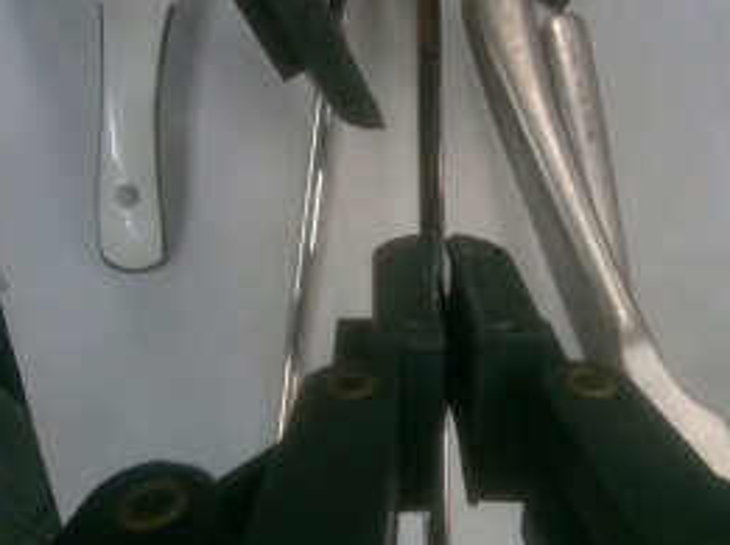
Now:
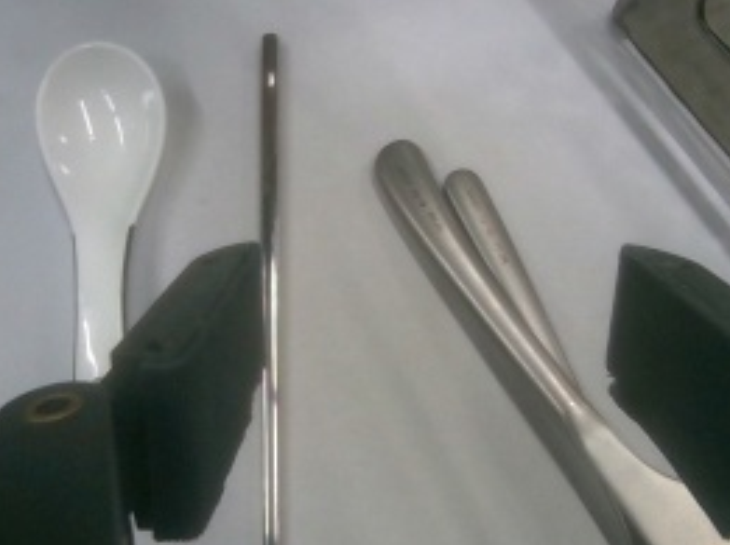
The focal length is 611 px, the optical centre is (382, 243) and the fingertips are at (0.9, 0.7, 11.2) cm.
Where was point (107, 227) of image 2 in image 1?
[140, 6]
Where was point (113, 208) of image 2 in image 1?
out of view
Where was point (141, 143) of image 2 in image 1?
out of view
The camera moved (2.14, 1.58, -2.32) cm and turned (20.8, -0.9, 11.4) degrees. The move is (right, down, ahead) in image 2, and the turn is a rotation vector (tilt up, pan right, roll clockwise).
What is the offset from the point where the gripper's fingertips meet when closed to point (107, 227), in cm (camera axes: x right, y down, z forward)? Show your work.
Same point in image 1: (140, 6)
Lens distortion: small
Without the rotation = (140, 6) rotated by (-20.8, 0.9, -11.4) degrees = (146, 285)
Shift in y = 285 - 227 = 58 px
Pixels from centre = 285 - 243 = 42 px
Depth = (focal length * move down - pixels from centre * move ahead) / shift = (611 * 1.58 - 42 * (-2.32)) / 58 = (965.38 - (-97.44)) / 58 = 1062.82 / 58 = 18.3 cm
Right of the camera = (x - centre x) * depth / focal length = (107 - 382) * 18.3 / 611 = -8.2 cm
Down from the camera = (y - centre y) * depth / focal length = (227 - 243) * 18.3 / 611 = -0.5 cm
Offset = (right, down, depth) - fingertips = (-8.2, -0.5, 18.3) - (0.9, 0.7, 11.2) = (-9.1, -1.2, 7.1) cm
Would the fingertips close on that exact spot? no
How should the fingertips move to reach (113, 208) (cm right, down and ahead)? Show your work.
Same point in image 1: out of view, so can't triangulate
Depth: about 19.3 cm
Right of the camera = (x - centre x) * depth / focal length = (113 - 382) * 19.3 / 611 = -8.5 cm
Down from the camera = (y - centre y) * depth / focal length = (208 - 243) * 19.3 / 611 = -1.1 cm
Offset = (right, down, depth) - fingertips = (-8.5, -1.1, 19.3) - (0.9, 0.7, 11.2) = (-9.4, -1.8, 8.1) cm
Would the fingertips close on that exact spot? no
